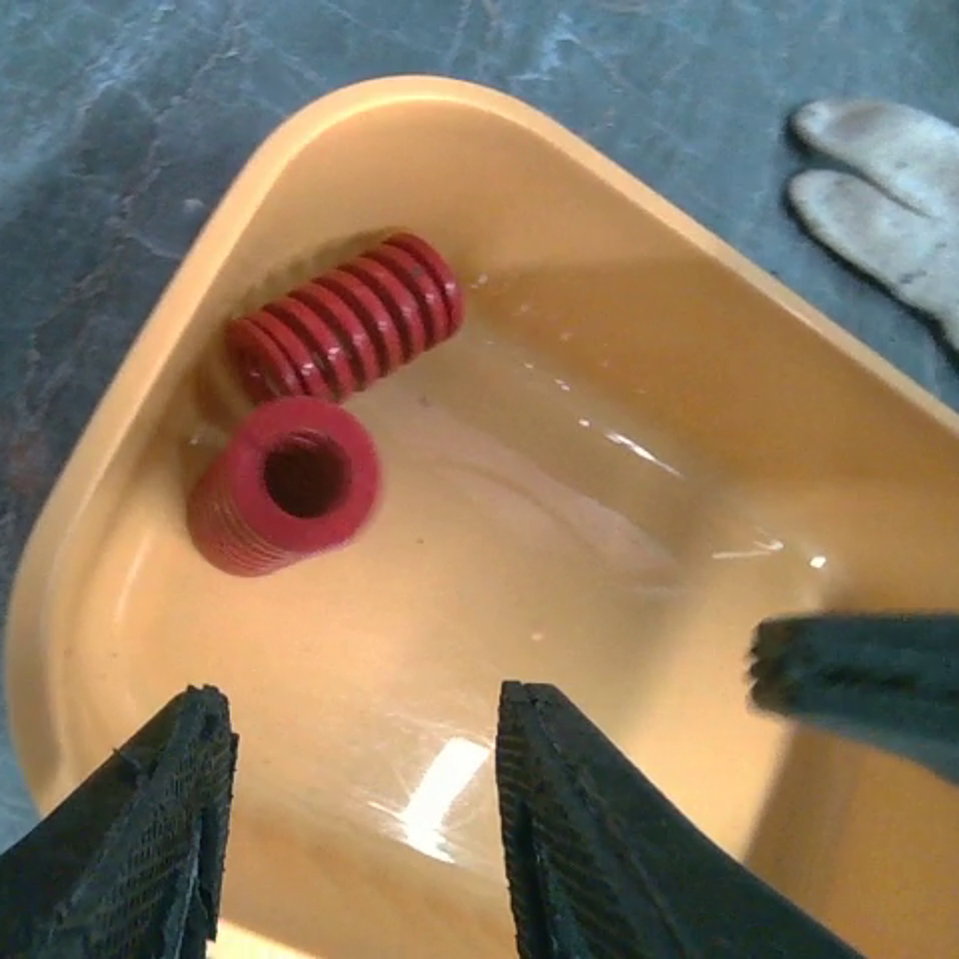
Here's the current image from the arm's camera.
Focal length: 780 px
is the large red spring seen at [352, 324] thinner than 1.4 cm across
Answer: No
The large red spring seen at [352, 324] or the orange plastic tray: which one is nearer the camera?
Answer: large red spring
The large red spring seen at [352, 324] — real length? Give it in centimetres. Roughly is fine. Leave out the unit.
Answer: 6
Compute the depth of the soiled white fabric glove in camera coordinates. Give it in centimetres. Roughly is fine. Leave out the unit.
Answer: 28
